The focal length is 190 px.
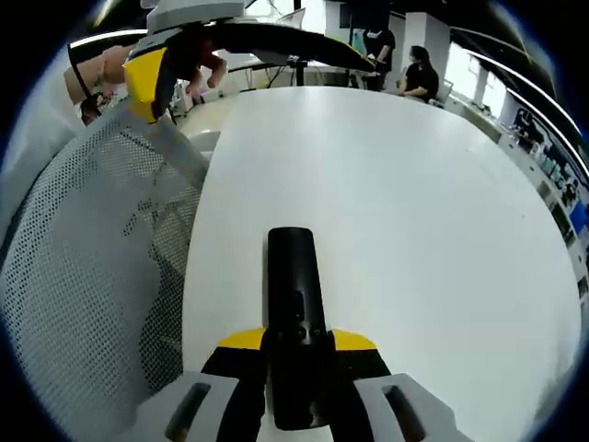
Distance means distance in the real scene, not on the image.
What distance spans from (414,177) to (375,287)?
7.30 inches

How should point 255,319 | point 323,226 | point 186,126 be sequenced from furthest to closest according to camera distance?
1. point 186,126
2. point 323,226
3. point 255,319

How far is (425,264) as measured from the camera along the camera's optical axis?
156 mm

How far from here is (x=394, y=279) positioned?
151mm

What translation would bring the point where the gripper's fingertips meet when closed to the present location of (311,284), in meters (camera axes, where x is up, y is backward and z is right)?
(0.022, 0.000, 0.000)

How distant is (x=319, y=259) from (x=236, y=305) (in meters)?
0.080

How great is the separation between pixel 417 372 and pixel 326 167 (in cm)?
24.6

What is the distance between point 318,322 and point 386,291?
0.068 meters

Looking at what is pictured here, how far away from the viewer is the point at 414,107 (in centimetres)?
49.3

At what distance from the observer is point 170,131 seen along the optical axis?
21.0 centimetres

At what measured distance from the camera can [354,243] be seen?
6.81 inches

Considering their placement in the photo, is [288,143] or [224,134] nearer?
[288,143]

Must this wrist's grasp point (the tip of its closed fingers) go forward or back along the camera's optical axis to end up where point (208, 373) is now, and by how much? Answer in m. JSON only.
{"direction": "back", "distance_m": 0.069}

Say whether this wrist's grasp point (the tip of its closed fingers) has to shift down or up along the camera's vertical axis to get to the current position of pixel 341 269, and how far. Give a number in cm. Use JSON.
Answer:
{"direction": "up", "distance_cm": 2.6}

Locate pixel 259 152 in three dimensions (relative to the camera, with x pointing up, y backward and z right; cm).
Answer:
(12.1, -26.6, -5.3)

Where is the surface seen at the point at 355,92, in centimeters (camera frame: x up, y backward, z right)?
(49.7, -52.2, 21.1)

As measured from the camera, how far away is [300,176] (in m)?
0.229

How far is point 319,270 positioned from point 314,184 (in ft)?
0.350

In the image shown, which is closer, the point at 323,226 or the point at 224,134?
the point at 323,226

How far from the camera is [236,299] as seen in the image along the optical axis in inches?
5.68

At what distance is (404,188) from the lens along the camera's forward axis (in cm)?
21.8

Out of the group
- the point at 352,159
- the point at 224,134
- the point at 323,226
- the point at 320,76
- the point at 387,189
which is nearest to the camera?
the point at 323,226

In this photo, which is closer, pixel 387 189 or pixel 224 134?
pixel 387 189

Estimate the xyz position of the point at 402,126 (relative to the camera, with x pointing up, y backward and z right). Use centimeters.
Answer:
(25.0, -34.9, 24.8)

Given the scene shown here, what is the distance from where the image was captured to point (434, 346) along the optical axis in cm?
11.1

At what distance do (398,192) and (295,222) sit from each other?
0.443 ft

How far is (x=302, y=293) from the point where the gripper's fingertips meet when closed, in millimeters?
19
